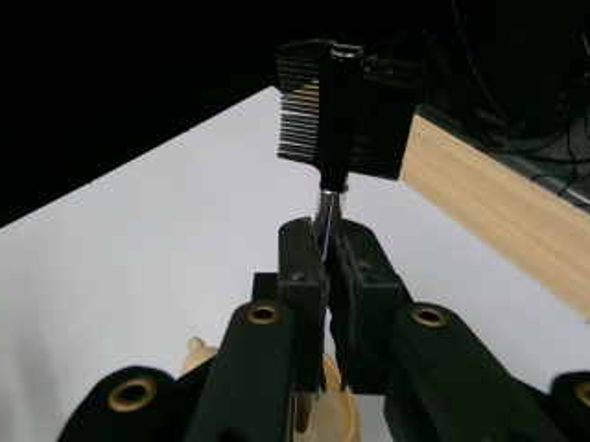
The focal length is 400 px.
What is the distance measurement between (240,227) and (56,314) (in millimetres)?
175

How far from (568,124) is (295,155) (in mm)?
1504

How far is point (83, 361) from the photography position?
305 millimetres

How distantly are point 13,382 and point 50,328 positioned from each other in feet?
0.150

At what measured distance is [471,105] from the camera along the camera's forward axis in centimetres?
133.3

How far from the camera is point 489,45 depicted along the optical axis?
116.9 centimetres

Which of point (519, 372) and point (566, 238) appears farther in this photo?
point (566, 238)

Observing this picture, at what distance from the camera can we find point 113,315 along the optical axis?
0.326 m

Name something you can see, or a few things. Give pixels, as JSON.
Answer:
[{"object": "holder", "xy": [334, 406]}]

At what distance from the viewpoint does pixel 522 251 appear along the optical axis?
0.334m

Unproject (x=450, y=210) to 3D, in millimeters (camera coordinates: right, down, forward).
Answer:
(142, -9, 371)

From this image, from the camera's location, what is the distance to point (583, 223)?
0.340 metres

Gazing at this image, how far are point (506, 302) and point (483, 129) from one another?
4.034ft

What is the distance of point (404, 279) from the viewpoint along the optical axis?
12.11 inches

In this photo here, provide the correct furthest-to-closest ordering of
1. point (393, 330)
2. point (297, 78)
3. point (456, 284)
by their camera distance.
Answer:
point (456, 284)
point (297, 78)
point (393, 330)

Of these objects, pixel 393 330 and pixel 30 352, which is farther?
pixel 30 352

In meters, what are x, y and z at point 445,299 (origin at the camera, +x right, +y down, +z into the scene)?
(0.108, 0.057, 0.293)

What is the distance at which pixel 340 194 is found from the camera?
9.4 cm
